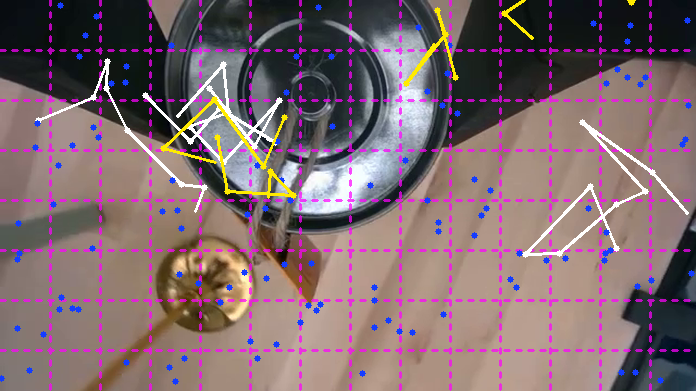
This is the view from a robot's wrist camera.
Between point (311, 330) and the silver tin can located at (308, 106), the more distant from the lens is point (311, 330).
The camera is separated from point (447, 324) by 26 centimetres.
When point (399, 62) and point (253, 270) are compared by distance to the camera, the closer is point (399, 62).
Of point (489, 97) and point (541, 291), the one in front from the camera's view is point (489, 97).
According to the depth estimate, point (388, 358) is 26 centimetres from the camera.
